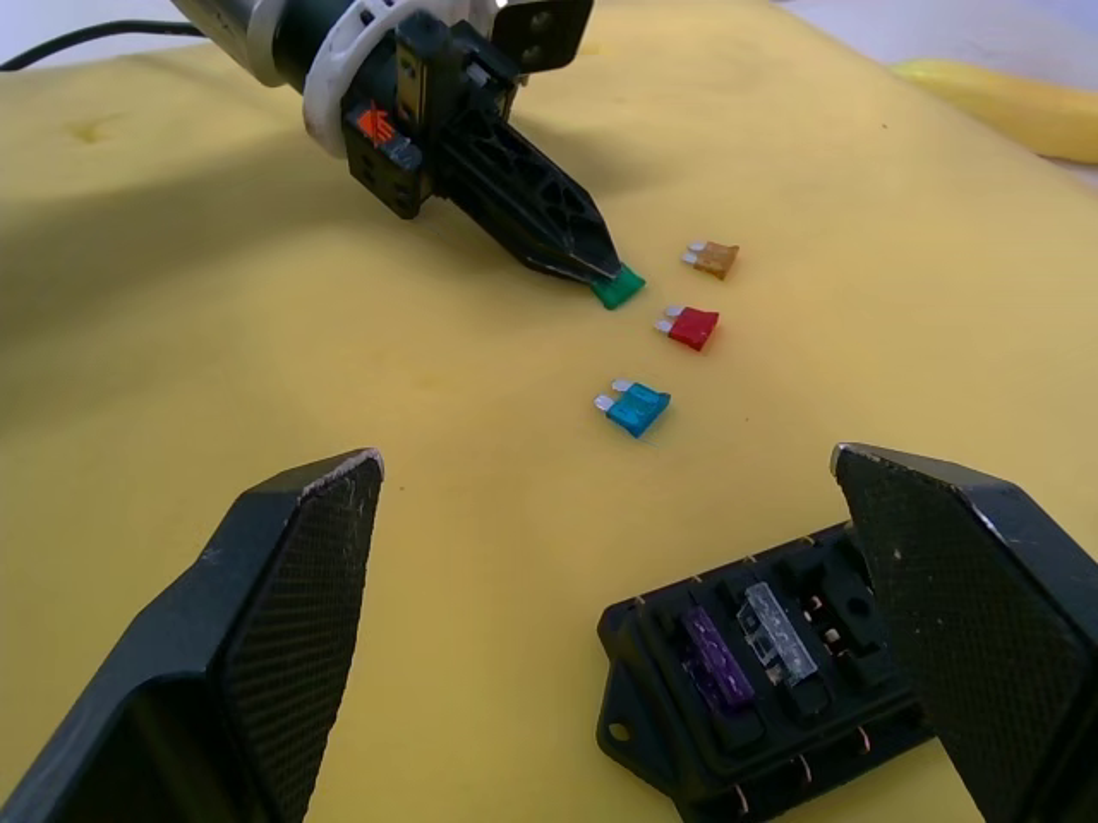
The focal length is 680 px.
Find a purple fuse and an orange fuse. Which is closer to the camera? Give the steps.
Purple fuse: at (717, 654), depth ≈ 14.4 cm
Orange fuse: at (714, 258), depth ≈ 28.2 cm
Depths: 14.4 < 28.2
Answer: purple fuse
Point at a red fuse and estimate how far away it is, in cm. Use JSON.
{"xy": [690, 328], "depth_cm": 25.2}
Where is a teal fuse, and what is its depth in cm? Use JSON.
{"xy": [633, 407], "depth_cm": 22.2}
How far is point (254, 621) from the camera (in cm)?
6.2
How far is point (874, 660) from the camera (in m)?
0.15
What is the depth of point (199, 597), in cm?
6.3
